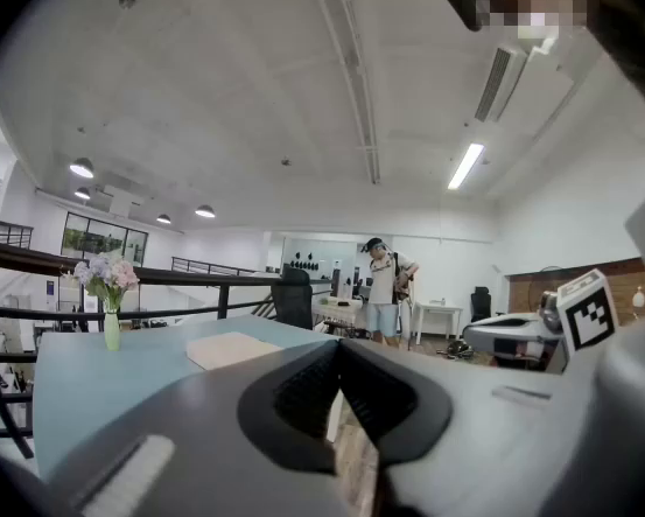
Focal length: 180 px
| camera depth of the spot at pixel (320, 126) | 2.60 metres. |
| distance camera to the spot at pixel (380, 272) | 2.00 metres. |
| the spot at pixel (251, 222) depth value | 4.77 metres. |
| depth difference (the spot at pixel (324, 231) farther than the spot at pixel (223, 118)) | 1.85 metres. |
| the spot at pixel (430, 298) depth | 3.47 metres. |
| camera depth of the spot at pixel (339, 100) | 2.02 metres. |
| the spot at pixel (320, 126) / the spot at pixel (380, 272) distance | 2.62 metres. |
